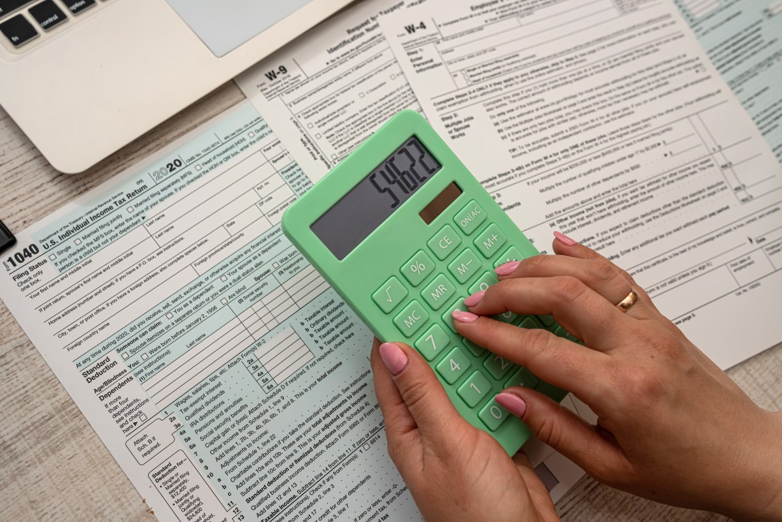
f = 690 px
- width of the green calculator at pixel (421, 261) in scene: 8.3 centimetres
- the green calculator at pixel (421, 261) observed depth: 31.8 centimetres
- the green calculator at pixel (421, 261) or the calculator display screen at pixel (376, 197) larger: the green calculator
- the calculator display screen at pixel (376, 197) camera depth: 31.6 centimetres
